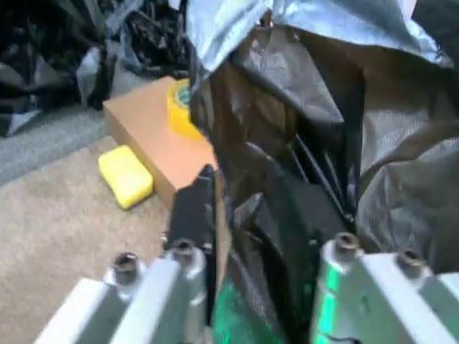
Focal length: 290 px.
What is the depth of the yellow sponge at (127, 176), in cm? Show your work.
Real size: about 10.9 cm
Edge pixels: (112, 151), (141, 200)
Size in pixels = sqrt((141 - 112)^2 + (200 - 151)^2) = 57 px
Distance from the camera = focal length * real size / size in pixels = 290 * 10.9 / 57 = 55.5 cm
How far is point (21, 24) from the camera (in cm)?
64.2
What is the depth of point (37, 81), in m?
0.64
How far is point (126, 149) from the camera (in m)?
0.61
